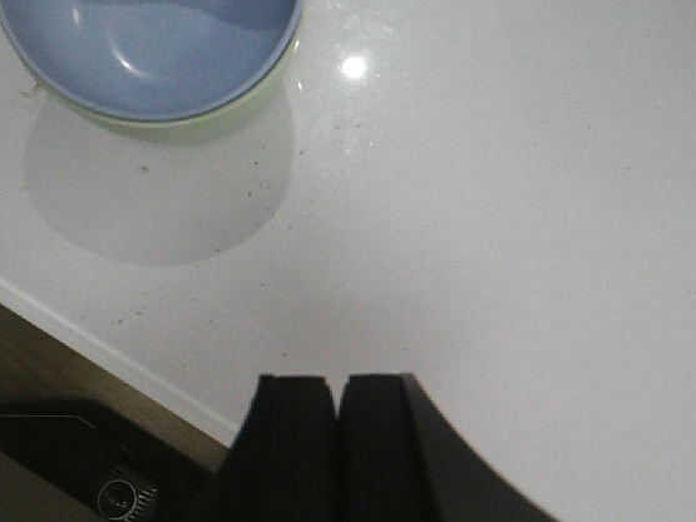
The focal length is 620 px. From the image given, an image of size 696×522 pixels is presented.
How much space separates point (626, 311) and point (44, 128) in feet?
1.025

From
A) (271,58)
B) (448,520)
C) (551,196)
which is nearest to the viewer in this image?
(448,520)

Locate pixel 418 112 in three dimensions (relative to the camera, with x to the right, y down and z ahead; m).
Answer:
(0.038, -0.081, 0.338)

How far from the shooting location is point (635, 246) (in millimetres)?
329

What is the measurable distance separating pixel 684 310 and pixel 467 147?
0.450ft

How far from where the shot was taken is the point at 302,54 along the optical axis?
0.342 metres

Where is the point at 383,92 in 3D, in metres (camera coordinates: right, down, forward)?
(0.019, -0.093, 0.340)

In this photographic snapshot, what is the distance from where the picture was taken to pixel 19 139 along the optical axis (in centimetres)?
31.4

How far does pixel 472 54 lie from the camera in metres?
0.351

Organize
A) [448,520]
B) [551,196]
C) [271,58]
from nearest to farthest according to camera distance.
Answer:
[448,520]
[271,58]
[551,196]

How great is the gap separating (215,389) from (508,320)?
0.148 m

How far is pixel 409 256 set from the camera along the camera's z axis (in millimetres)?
317

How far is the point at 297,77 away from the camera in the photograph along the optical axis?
0.338 m

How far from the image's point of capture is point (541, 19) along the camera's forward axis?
36.1 cm

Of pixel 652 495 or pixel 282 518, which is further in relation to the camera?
pixel 652 495

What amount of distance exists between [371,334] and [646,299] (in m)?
0.142

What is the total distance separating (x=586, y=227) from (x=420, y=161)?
93 mm

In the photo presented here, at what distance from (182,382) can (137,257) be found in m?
0.066

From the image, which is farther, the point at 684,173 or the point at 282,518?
the point at 684,173

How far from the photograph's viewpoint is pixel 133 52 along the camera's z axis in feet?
1.051

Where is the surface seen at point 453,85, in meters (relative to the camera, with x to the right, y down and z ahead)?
(0.058, -0.097, 0.344)

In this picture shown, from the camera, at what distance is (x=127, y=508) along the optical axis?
792 millimetres

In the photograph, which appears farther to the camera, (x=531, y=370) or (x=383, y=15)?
(x=383, y=15)
